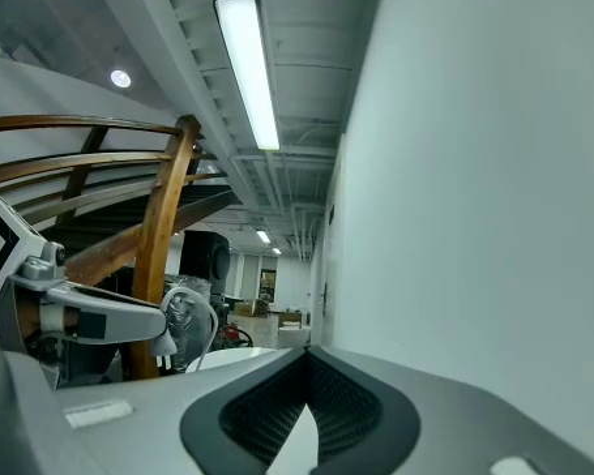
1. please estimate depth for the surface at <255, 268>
4.230 m
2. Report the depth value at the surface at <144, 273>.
1.086 m
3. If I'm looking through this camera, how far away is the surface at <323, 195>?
2.593 m
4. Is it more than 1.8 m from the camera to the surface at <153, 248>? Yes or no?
No
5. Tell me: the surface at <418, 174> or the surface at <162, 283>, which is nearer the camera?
The surface at <418, 174>
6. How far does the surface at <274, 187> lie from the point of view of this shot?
2.298 m
